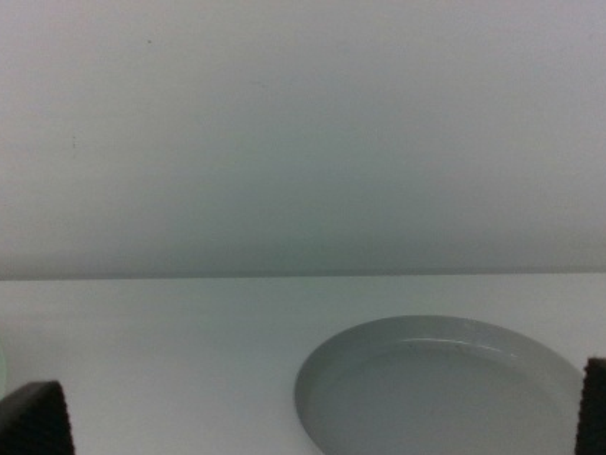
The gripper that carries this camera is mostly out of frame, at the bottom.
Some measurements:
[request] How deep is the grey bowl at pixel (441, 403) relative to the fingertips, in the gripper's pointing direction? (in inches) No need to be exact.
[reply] Approx. 11 in.
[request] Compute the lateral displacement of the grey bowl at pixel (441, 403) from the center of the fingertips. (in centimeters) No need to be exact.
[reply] Right: 9 cm.
